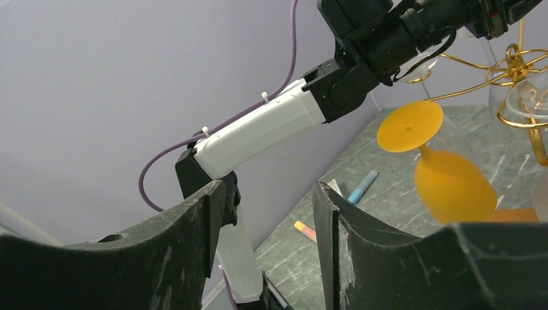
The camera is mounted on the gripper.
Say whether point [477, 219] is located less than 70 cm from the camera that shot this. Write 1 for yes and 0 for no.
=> 1
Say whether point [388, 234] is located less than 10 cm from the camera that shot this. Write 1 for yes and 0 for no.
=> 1
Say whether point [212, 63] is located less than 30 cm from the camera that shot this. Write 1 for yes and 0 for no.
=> 0
